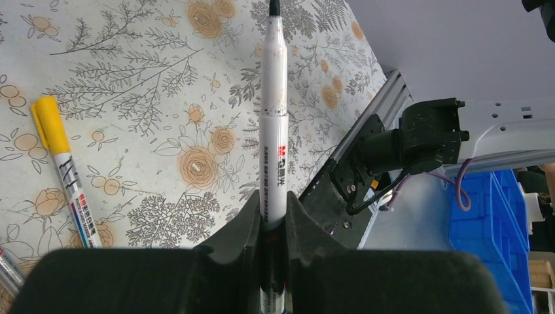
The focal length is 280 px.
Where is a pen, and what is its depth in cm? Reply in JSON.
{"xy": [274, 117], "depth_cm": 9.1}
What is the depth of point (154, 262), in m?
0.033
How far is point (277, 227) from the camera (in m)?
0.102
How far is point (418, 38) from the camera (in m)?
0.603
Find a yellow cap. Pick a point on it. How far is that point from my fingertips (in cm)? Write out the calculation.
Where the fingertips would meet: at (273, 196), depth ≈ 14.9 cm
Yellow cap: at (45, 110), depth ≈ 19.4 cm
Ahead = object depth - fingertip depth = 19.4 - 14.9 = 4.5 cm
Right of the fingertips ≈ -16.0 cm
Down from the fingertips ≈ -5.3 cm
Distance = sqrt(ahead^2 + right^2 + down^2) = sqrt(4.5^2 + (-16.0)^2 + (-5.3)^2) = 17.4 cm
